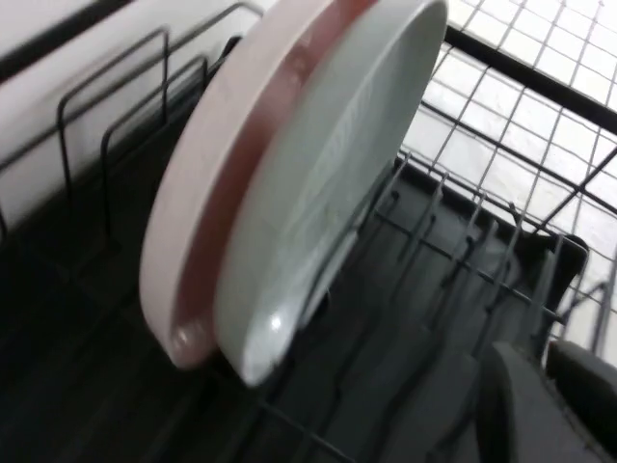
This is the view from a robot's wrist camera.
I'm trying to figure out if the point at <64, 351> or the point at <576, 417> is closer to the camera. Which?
point at <576, 417>
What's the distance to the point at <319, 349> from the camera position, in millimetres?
355
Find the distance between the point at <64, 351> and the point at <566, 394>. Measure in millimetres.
279
